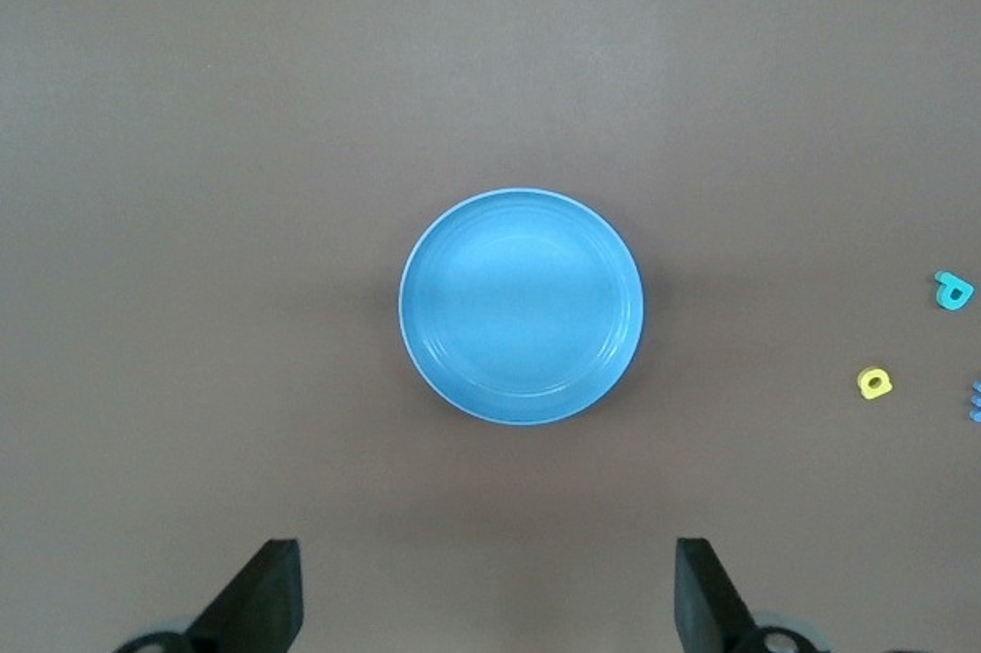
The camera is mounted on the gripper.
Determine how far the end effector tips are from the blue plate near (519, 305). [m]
0.373 metres
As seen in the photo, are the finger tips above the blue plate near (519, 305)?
no
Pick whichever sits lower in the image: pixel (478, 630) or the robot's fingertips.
pixel (478, 630)
